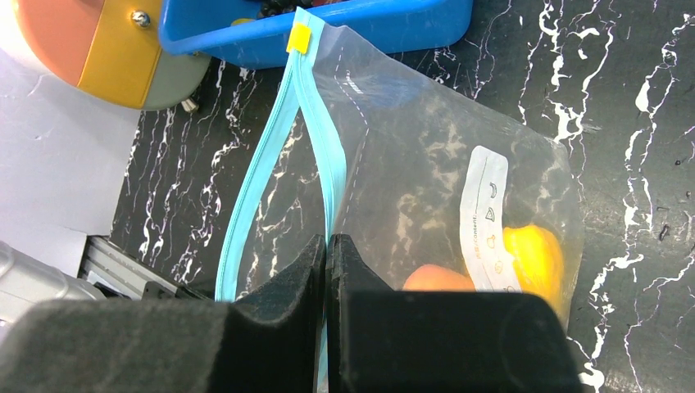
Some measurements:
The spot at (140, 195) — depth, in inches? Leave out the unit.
25.3

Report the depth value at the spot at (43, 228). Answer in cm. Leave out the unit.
63.3

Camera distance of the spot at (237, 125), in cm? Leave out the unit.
53.7

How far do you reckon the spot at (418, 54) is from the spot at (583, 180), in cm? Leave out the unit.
21.7

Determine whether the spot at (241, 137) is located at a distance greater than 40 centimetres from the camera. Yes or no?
yes

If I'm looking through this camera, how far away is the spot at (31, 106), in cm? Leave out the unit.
57.7

